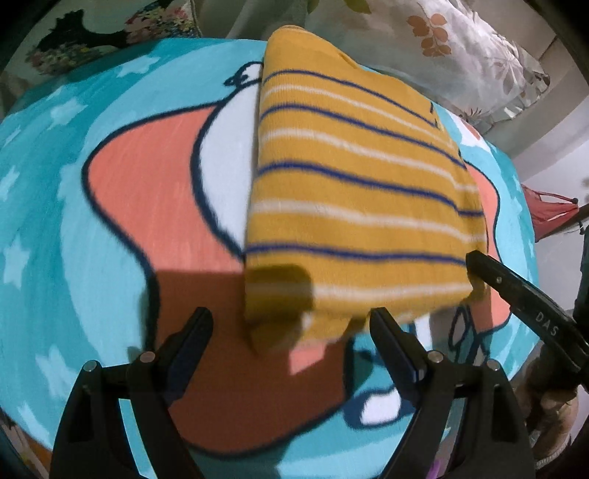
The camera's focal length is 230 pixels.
### Tell me the distance from the viewpoint to the folded yellow striped sweater located at x=353, y=206. (Unit: cm) Format: JSON
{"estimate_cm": 12.9}

### How distant is the spot at x=334, y=280 from the spot at x=376, y=172 (cm)? Format: JSON
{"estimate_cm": 8.0}

### which one is more distant the spot at x=259, y=325 or the spot at x=376, y=172
Format: JSON
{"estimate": "spot at x=376, y=172"}

### Please tell me the depth of the spot at x=153, y=158 as seen from the camera. (Unit: cm) Format: JSON
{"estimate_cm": 14.6}

### The spot at x=334, y=280 and the spot at x=378, y=175: how much farther off is the second one (cm)? Format: JSON
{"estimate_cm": 2.4}

### Where along the depth axis is the spot at x=138, y=211, counting from the camera (cm)? Format: JSON
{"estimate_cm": 13.4}

### the camera and the cartoon blanket located at x=110, y=221 less than 20 cm apart? Format: JSON
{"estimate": true}

### Give me the range from the camera to the spot at x=409, y=261. (Unit: cm) Format: JSON
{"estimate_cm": 13.2}

